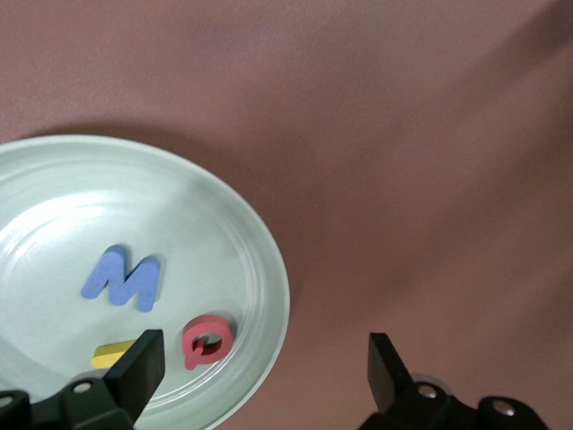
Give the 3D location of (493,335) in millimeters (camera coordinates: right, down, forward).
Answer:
(183, 104, 307)

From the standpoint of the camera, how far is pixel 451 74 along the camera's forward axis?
21.6 cm

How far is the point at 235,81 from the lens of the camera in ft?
0.607

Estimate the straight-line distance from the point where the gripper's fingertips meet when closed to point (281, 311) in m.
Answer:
0.045

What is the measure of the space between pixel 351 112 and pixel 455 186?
0.097 metres

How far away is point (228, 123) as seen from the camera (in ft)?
0.626

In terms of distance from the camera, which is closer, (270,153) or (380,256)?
(270,153)

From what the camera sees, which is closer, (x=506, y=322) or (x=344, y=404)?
(x=344, y=404)

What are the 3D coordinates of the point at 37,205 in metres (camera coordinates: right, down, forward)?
(-0.129, -0.007, 0.176)

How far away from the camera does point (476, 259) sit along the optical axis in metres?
0.272

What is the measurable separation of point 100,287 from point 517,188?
0.956 feet

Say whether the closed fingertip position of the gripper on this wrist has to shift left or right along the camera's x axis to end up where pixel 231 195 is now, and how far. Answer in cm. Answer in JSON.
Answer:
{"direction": "left", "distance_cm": 1.9}

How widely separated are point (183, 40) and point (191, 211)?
8.9cm

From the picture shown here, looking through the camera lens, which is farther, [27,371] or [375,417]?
[27,371]

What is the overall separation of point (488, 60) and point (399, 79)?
64 millimetres

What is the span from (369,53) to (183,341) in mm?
206

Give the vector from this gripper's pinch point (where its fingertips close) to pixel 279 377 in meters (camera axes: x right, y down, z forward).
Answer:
(0.003, 0.056, 0.094)

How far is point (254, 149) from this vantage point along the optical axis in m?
0.199

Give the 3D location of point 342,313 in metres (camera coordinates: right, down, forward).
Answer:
(0.039, 0.069, 0.254)

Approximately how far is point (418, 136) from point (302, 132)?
0.079 m

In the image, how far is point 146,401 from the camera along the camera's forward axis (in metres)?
0.132

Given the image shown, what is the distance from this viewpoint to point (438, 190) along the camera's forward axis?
24.1 centimetres

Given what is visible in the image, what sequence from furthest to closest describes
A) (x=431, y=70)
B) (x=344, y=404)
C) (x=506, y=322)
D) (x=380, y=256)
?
1. (x=506, y=322)
2. (x=344, y=404)
3. (x=380, y=256)
4. (x=431, y=70)

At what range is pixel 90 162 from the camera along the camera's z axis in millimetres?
170

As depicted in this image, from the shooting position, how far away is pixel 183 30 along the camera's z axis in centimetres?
17.2

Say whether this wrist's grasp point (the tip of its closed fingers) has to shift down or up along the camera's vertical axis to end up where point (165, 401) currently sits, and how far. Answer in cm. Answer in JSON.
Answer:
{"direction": "down", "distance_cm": 6.0}

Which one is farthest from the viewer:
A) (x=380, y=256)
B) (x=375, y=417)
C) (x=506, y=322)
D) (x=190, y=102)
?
(x=506, y=322)
